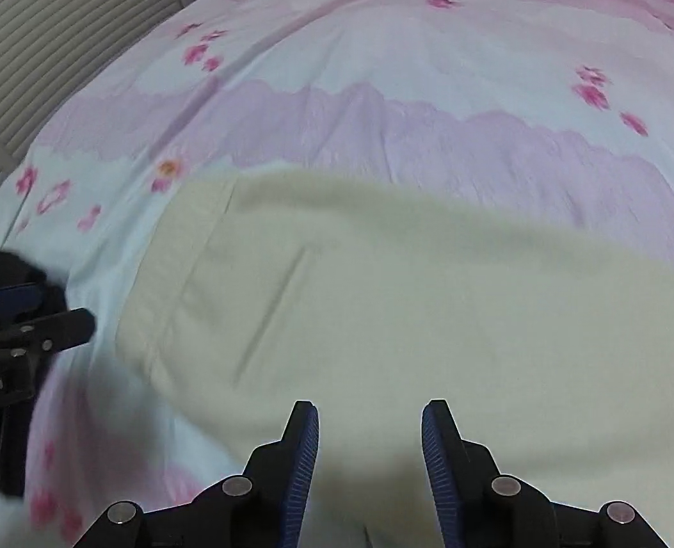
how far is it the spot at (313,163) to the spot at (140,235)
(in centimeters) That's roughly 19cm.
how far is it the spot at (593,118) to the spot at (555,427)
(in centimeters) That's roughly 28cm.
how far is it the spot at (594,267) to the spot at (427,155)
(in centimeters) That's roughly 16cm.
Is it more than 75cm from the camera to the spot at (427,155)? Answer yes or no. No.
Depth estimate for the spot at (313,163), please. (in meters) Estimated at 0.34m.
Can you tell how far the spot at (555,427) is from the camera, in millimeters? Around 181mm.
